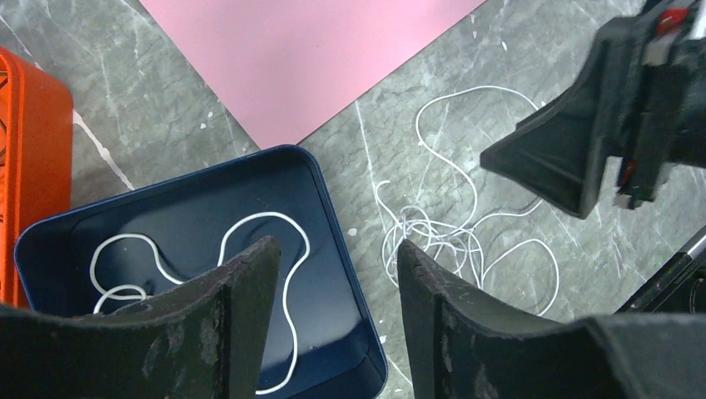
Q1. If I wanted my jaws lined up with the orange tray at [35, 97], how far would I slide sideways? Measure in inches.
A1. Left by 7.5 in

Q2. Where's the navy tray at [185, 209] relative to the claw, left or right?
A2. Left

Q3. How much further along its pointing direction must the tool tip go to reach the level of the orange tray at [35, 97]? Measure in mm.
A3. 107 mm

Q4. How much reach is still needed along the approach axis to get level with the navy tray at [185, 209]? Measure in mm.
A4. 85 mm

